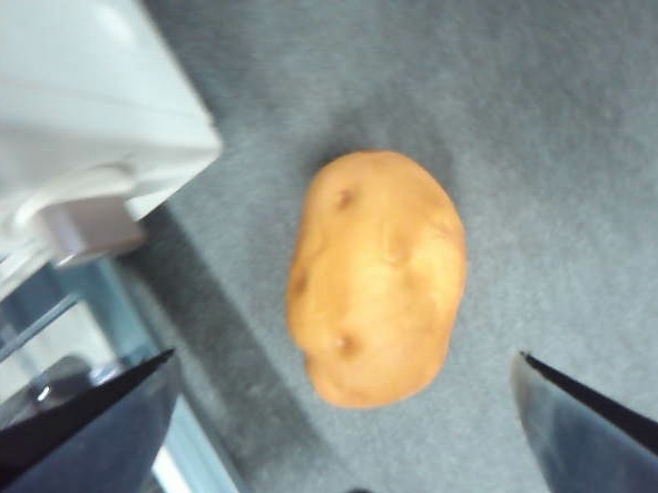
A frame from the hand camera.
**What is the separation between the fingertips and the potato at (375, 277), in centimetres? Roughly is fine. Just the number.**
4

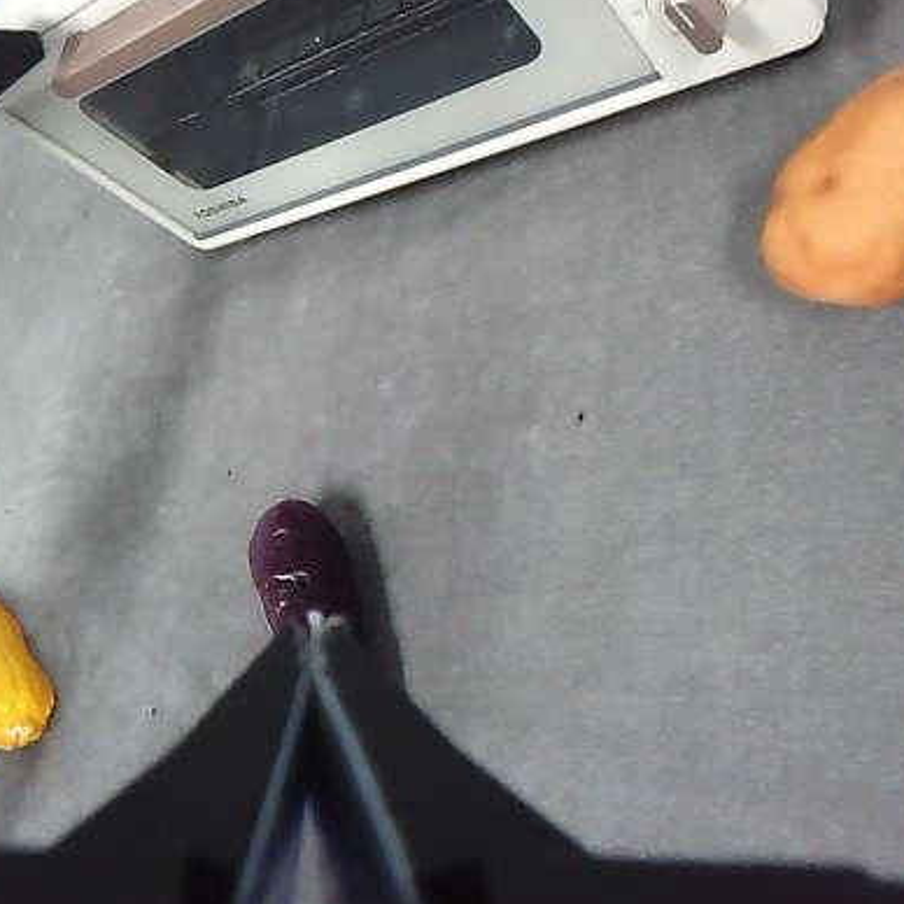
**What is the separation between the fingertips and the potato at (886, 182), in centimetres? Roughly is fine. Just the number.**
31

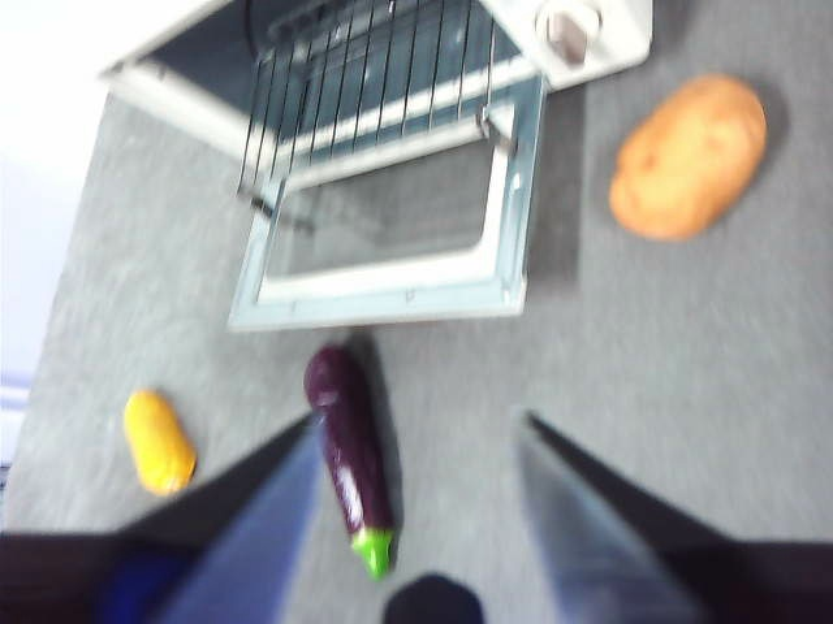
**What is the separation between the fingertips and the eggplant at (349, 455), in centimetres? Roughly is fine. Just the number.**
30

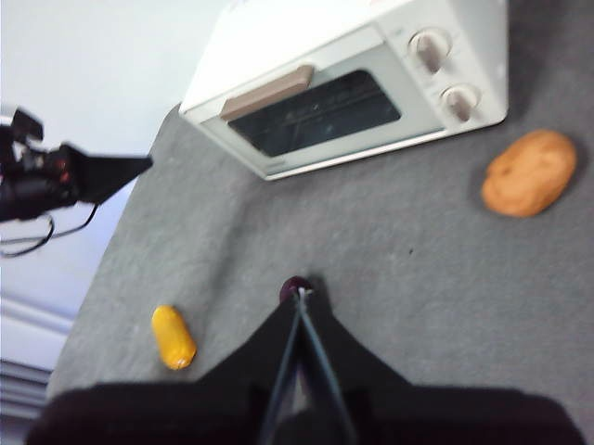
**What is the separation between the fingertips and the potato at (529, 172), in centimetres? Roughly is fine. Just the number.**
33

